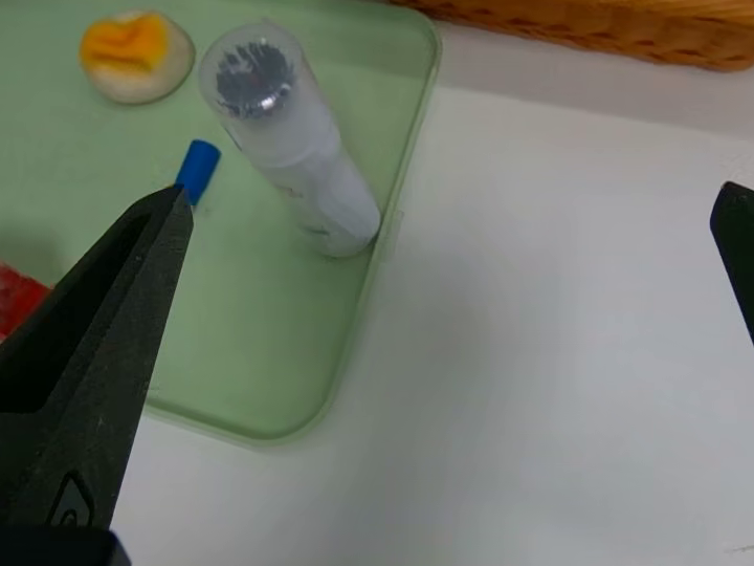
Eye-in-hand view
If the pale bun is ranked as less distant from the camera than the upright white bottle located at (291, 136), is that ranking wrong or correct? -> wrong
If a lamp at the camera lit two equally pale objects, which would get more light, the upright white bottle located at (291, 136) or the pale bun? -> the upright white bottle
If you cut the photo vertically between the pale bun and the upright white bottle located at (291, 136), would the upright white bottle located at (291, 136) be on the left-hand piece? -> no
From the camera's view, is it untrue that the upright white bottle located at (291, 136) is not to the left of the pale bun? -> no
